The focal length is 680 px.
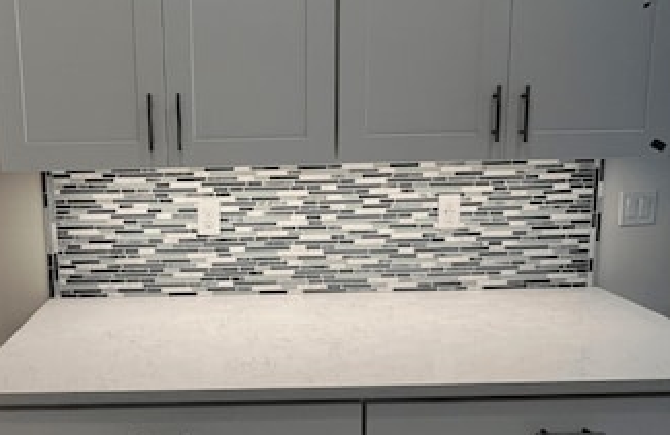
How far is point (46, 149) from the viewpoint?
1671 mm

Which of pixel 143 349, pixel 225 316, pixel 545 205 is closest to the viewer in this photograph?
pixel 143 349

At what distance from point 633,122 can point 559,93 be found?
21 cm

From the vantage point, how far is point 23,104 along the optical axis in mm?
1647

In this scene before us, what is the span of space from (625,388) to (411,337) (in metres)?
0.48

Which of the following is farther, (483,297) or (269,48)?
(483,297)

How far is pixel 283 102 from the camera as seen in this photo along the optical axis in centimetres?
176

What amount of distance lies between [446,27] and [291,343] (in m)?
0.88

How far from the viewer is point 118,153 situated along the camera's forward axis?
171 cm

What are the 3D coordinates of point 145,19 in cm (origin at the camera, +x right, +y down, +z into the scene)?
(-48, -49, 167)

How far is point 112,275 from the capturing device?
6.75 feet

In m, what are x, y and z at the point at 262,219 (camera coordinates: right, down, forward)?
(-0.23, 0.01, 2.10)

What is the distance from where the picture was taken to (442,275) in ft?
7.29

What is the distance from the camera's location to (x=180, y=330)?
175 cm

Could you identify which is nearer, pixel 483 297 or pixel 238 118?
pixel 238 118

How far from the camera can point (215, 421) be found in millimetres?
1426

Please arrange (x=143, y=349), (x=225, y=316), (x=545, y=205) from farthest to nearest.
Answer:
(x=545, y=205) > (x=225, y=316) > (x=143, y=349)

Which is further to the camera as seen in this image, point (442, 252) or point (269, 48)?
point (442, 252)

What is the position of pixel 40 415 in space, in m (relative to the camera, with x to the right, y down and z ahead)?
(-0.63, 0.42, 1.36)

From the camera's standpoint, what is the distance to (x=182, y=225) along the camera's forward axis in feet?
6.78

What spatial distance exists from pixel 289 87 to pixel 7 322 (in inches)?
47.5

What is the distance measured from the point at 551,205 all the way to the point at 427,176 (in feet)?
1.33

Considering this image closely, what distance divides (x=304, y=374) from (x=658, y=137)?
3.76ft
